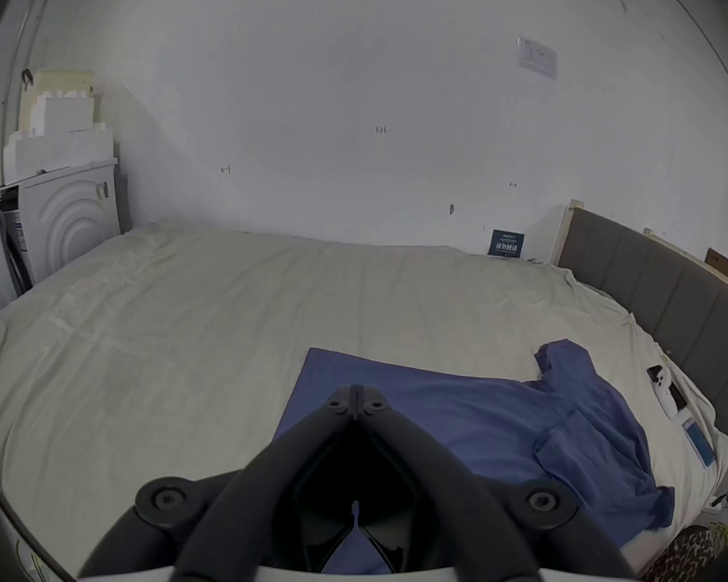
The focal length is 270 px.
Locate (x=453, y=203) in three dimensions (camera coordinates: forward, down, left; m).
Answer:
(1.065, -0.362, -0.376)

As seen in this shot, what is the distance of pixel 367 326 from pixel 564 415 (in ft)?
1.410

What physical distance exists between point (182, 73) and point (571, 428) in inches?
67.10

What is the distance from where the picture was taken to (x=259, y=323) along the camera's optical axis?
0.529 metres

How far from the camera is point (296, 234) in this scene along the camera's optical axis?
112.5 cm

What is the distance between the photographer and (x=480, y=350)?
533mm

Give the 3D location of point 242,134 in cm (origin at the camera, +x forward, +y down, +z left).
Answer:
(92.0, -63.4, 50.0)

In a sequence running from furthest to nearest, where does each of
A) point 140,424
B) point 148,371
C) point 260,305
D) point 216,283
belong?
point 216,283, point 260,305, point 148,371, point 140,424

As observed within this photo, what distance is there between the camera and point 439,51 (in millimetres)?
764

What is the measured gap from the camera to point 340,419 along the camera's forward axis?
86mm

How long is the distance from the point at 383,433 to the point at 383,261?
2.799ft

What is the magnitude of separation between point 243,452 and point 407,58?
4.115 feet

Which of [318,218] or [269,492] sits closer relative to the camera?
[269,492]

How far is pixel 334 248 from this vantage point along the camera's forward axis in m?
0.976

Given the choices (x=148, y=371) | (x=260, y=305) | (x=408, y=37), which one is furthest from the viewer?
(x=408, y=37)

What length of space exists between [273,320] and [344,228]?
667mm

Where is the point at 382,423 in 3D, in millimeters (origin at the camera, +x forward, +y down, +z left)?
(83, 43, -6)

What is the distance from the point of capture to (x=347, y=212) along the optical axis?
108.4cm

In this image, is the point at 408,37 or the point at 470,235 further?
the point at 470,235

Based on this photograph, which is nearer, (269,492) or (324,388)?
(269,492)

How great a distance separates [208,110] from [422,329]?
118.2 cm

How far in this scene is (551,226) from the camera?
3.605ft

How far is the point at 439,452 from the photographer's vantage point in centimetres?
6.7
